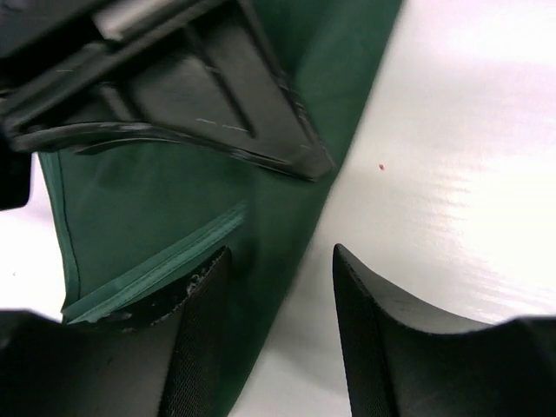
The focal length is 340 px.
I'm checking: pixel column 331, row 46 further than 7 cm from the camera? Yes or no?
Answer: yes
From this vantage point, how far off is pixel column 106, row 188? Answer in a sentence.
Answer: Looking through the camera, pixel column 106, row 188 is about 22.7 cm away.
What depth would a depth sensor at the camera report for pixel column 142, row 163? Answer in a sentence.
Answer: From the viewpoint of this photo, pixel column 142, row 163 is 21.4 cm away.
I need the depth offset of pixel column 389, row 247 relative to pixel column 87, row 65, please. Answer in a sentence.
Answer: Relative to the camera, pixel column 389, row 247 is deeper than pixel column 87, row 65 by 3.9 cm.
How much larger is the depth of pixel column 393, row 163 than that of pixel column 110, row 61? Answer in a sentence.
Answer: Subtracting the depth of pixel column 110, row 61 from that of pixel column 393, row 163 gives 4.1 cm.
